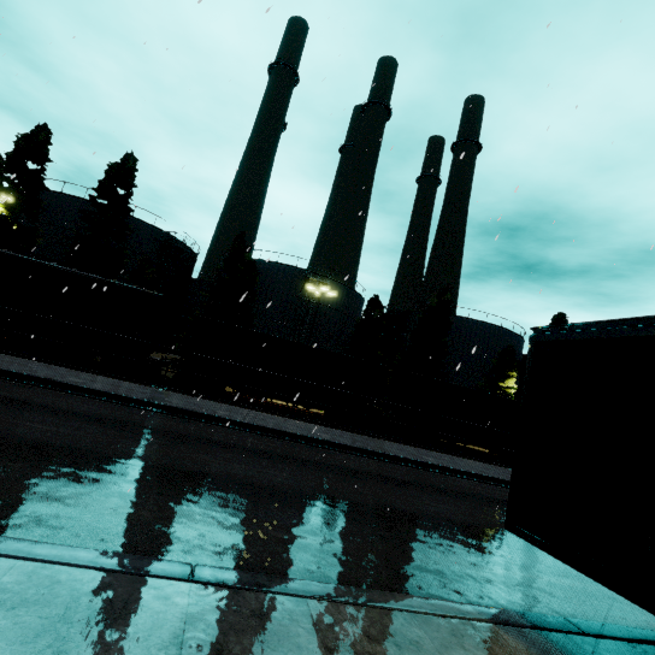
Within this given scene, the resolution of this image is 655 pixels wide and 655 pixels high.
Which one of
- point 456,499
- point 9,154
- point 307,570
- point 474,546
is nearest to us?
point 307,570

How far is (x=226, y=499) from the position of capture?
7.05 m

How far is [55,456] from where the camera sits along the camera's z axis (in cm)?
690

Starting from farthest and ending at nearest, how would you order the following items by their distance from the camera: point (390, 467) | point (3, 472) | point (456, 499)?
1. point (390, 467)
2. point (456, 499)
3. point (3, 472)

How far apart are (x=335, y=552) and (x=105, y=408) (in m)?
9.71

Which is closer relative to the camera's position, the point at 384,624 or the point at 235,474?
the point at 384,624

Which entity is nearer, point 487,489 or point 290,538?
point 290,538

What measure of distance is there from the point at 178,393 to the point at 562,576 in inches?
718

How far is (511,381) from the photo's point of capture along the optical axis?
38.6 meters

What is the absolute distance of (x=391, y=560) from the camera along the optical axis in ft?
20.6

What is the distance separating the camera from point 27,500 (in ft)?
16.6

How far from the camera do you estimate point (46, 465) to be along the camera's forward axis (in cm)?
639

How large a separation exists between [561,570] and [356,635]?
6495mm

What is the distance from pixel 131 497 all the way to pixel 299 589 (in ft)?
11.0

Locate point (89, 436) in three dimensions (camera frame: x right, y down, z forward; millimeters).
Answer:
(-5440, 2486, 8749)

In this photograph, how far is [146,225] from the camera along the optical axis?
36.2 meters

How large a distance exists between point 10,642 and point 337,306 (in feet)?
131

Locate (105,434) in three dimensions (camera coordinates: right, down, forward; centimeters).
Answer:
(-540, 258, 930)

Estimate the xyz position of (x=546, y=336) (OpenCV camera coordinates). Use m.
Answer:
(3.11, 0.13, 5.63)

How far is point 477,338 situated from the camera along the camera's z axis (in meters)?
44.7

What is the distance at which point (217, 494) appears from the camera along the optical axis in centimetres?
717

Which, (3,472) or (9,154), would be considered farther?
(9,154)

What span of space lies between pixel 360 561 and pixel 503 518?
7.33 m
